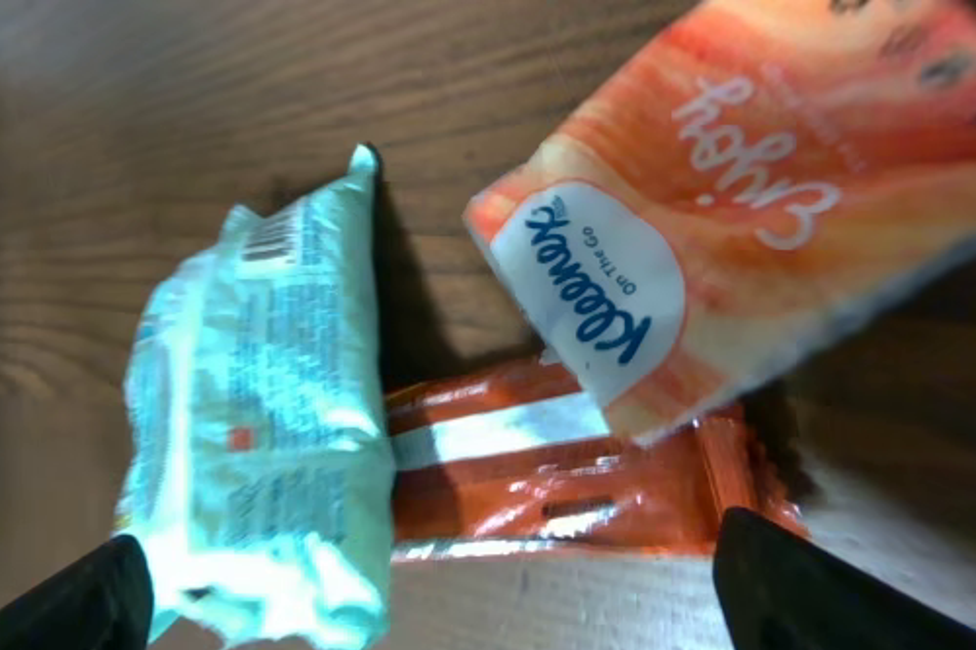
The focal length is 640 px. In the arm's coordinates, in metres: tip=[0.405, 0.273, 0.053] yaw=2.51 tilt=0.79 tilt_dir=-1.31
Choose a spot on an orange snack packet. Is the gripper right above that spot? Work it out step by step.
Orange snack packet: pixel (520, 481)
Going straight down, the gripper lands at: (539, 529)
Error right in the image ≈ -0.005 m
Error up in the image ≈ 0.009 m
Image right, in the arm's axes = (cos(yaw), sin(yaw)) = (cos(2.51), sin(2.51)) = (-0.807, 0.590)
Image up, in the arm's axes = (-sin(yaw), cos(yaw)) = (-0.590, -0.807)
Move = error right * image right + error up * image up = -0.005 * (-0.807, 0.590) + 0.009 * (-0.590, -0.807) = (-0.001, -0.010) m
New position = tip + move = (0.405, 0.273) + (-0.001, -0.010) = (0.404, 0.263) m
Length of the move = sqrt((-0.001)^2 + (-0.010)^2) = 0.010 m
Lined up (within 0.02 m)? 0.010 < 0.02, so yes
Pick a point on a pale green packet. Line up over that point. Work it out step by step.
Pale green packet: pixel (254, 506)
Going straight down, the gripper lands at: (539, 529)
Error right in the image ≈ -0.051 m
Error up in the image ≈ 0.002 m
Image right, in the arm's axes = (cos(yaw), sin(yaw)) = (cos(2.51), sin(2.51)) = (-0.807, 0.590)
Image up, in the arm's axes = (-sin(yaw), cos(yaw)) = (-0.590, -0.807)
Move = error right * image right + error up * image up = -0.051 * (-0.807, 0.590) + 0.002 * (-0.590, -0.807) = (0.040, -0.032) m
New position = tip + move = (0.405, 0.273) + (0.040, -0.032) = (0.445, 0.241) m
Length of the move = sqrt(0.040^2 + (-0.032)^2) = 0.051 m
Lined up before moving (within 0.02 m)? 0.051 >= 0.02, so no
